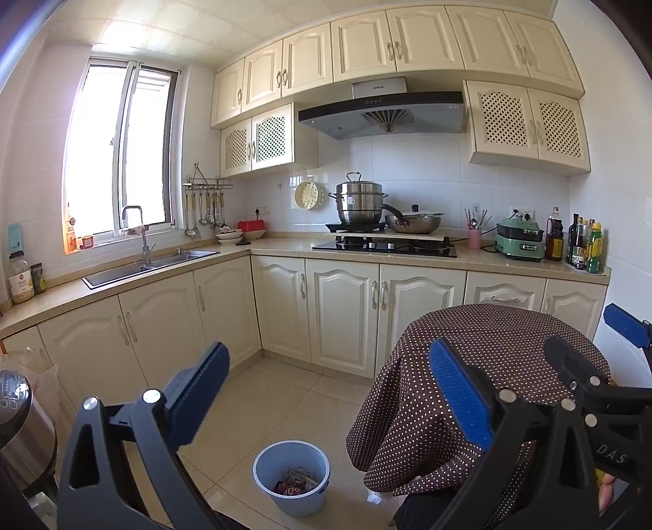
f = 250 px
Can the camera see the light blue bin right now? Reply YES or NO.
YES
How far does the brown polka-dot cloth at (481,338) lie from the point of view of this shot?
The camera is 1.7 feet from the brown polka-dot cloth at (481,338).
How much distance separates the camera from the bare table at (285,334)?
I don't see any bare table in this image.
